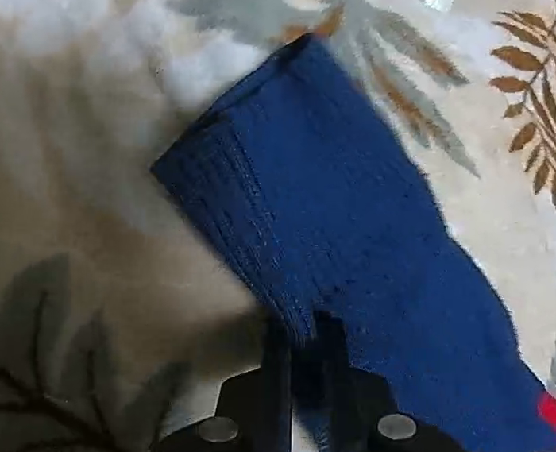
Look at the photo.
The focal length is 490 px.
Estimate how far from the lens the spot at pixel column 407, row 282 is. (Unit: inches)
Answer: 5.2 in
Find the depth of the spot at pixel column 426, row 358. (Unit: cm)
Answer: 13.0 cm
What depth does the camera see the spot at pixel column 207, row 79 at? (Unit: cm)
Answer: 13.9 cm
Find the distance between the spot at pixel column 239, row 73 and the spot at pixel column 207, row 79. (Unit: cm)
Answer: 1.2 cm
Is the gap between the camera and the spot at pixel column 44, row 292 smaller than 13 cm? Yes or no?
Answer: Yes
